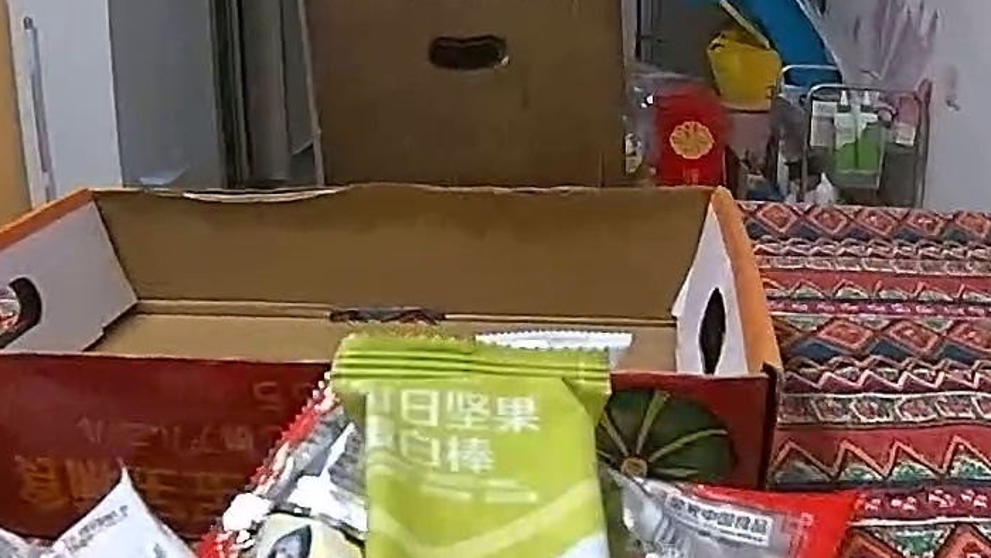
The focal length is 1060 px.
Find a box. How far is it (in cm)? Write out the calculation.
Position in the image: (442, 74)
Edges: (311, 81), (624, 74)
Apparent size = sqrt((624 - 311)**2 + (81 - 74)**2) = 313 px
Real size ~ 37.5 cm
Distance = focal length * real size / apparent size = 1060 * 37.5 / 313 = 127.0 cm
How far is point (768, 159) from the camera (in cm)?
205.7
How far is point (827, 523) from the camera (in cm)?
22.3
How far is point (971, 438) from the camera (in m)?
0.392
